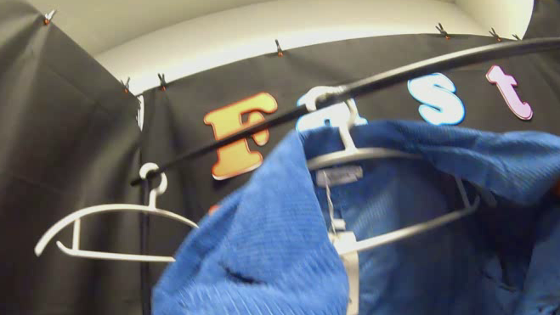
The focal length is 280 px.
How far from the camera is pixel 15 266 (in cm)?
30.7

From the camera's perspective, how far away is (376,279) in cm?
23.0

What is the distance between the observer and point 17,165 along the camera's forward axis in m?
0.389

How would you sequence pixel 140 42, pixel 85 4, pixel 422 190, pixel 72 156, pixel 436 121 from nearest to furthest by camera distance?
pixel 422 190
pixel 72 156
pixel 436 121
pixel 85 4
pixel 140 42

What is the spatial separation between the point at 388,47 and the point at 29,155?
1.226 metres

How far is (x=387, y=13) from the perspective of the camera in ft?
5.448

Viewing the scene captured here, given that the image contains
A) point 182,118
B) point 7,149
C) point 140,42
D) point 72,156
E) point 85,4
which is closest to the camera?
point 7,149

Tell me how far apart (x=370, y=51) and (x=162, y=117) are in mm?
856

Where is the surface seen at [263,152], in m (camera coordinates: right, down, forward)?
(-0.050, -0.017, 0.833)

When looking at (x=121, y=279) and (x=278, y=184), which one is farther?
(x=121, y=279)

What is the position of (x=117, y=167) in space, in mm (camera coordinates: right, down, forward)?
(-528, 28, 781)

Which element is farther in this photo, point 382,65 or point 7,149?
point 382,65

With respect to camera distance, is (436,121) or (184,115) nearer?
(436,121)

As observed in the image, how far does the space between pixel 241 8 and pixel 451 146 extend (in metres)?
2.214

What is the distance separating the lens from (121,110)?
893 millimetres

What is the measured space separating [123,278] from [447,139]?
0.859m

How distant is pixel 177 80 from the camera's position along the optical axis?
1.049 metres

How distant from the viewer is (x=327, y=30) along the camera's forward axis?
169.2cm

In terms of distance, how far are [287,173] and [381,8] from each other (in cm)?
218.0

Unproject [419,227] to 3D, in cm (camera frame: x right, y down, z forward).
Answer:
(13.6, 6.9, 22.9)

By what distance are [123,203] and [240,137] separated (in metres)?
0.635

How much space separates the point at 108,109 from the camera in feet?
2.657

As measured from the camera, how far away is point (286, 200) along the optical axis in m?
0.181
